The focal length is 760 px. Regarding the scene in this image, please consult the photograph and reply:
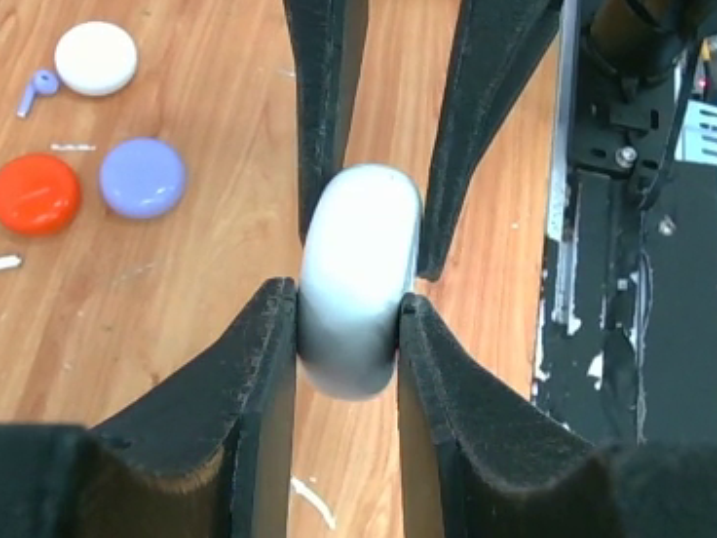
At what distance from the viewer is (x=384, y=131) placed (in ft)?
1.595

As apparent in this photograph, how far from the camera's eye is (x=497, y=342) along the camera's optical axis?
1.477 feet

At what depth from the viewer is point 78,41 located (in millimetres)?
455

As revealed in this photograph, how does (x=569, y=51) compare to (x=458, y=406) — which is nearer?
(x=458, y=406)

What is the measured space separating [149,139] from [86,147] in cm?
4.4

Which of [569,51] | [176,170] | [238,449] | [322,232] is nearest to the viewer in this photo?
[238,449]

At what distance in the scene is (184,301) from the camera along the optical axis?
433 millimetres

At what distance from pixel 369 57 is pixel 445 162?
37.0 cm

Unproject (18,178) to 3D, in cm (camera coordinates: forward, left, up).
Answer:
(42.3, 19.2, 5.1)

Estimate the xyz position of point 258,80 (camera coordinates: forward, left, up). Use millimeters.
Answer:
(486, 65, 122)

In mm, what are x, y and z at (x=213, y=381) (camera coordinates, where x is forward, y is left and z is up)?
(95, 18, -14)

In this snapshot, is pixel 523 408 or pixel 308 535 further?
pixel 308 535

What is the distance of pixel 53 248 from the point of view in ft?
1.420

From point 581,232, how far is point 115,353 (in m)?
0.289

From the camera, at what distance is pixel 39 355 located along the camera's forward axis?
0.413 meters

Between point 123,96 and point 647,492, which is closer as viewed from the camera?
point 647,492

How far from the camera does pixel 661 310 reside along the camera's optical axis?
46.7 cm

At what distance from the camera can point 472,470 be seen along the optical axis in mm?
64

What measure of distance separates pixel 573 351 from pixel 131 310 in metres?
0.256

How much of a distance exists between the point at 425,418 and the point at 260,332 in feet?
0.109

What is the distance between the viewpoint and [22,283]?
0.424 m

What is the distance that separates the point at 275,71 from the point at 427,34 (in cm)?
11.0

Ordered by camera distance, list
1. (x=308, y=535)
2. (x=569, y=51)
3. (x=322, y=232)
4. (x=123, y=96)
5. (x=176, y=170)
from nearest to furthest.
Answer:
(x=322, y=232) < (x=308, y=535) < (x=176, y=170) < (x=123, y=96) < (x=569, y=51)
